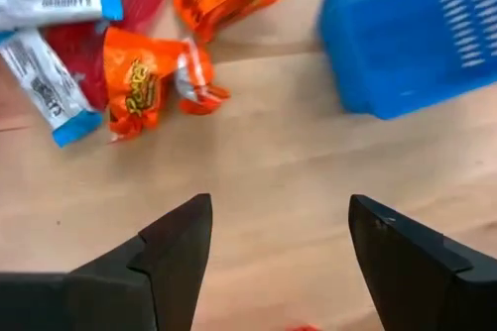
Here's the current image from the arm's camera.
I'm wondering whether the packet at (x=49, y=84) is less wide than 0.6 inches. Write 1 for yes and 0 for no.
0

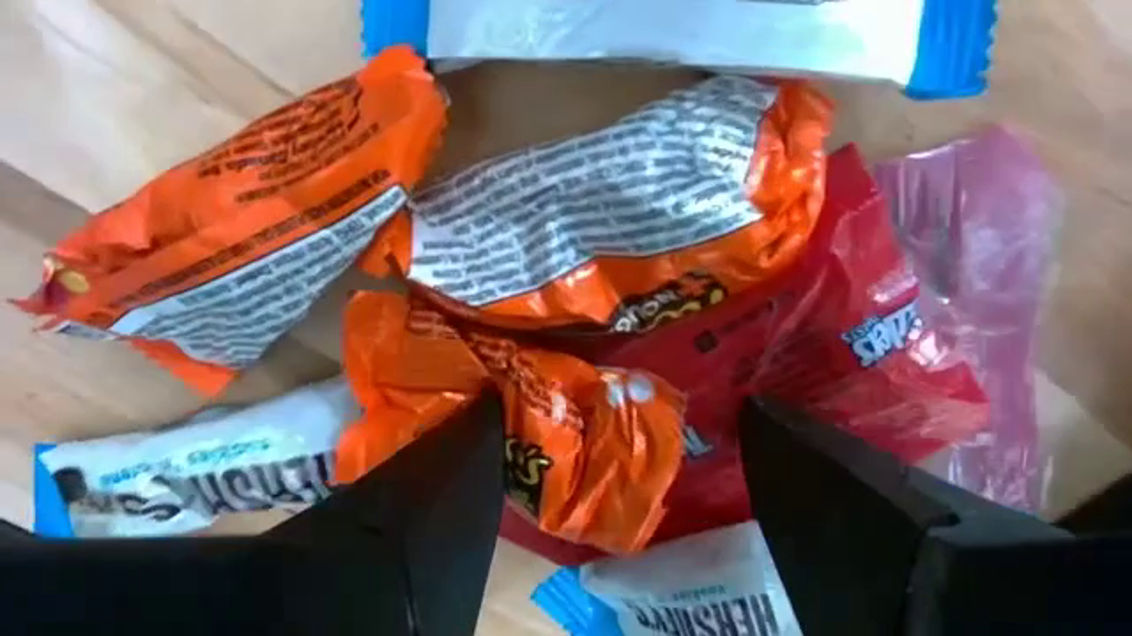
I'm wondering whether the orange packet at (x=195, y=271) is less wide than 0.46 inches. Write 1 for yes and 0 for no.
0

